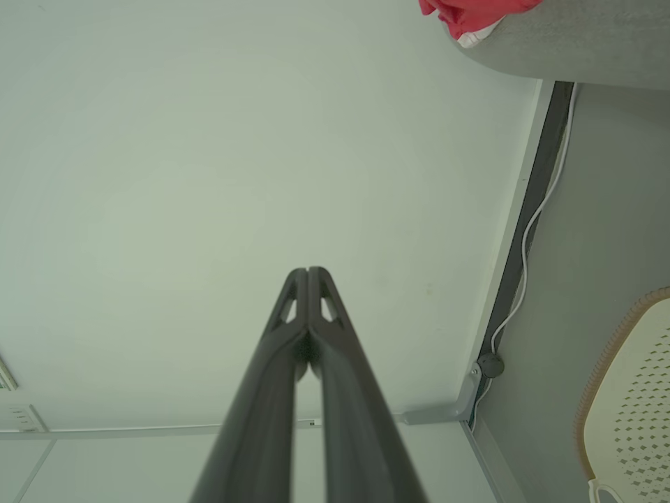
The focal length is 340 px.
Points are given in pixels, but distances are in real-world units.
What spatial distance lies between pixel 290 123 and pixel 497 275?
0.52m

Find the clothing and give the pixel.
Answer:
[472, 13]

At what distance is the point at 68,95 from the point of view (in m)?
0.49

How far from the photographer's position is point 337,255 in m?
0.70

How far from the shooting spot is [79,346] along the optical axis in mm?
722

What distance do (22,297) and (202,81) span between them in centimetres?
59.2

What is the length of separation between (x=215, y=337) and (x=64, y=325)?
331 mm

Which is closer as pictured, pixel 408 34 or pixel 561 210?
pixel 408 34

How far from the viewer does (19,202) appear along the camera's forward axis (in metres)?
0.55

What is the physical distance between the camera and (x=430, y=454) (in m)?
0.84

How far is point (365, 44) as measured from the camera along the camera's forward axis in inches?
20.65

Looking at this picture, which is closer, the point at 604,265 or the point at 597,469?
the point at 597,469

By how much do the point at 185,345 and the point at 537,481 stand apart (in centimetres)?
79.7

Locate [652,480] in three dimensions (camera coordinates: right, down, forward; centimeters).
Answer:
(37.7, 27.2, 42.1)

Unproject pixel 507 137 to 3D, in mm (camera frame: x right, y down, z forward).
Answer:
(299, -199, 625)

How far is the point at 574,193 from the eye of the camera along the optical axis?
60.4 centimetres

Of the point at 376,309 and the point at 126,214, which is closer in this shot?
the point at 126,214

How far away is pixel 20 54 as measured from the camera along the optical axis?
450 millimetres
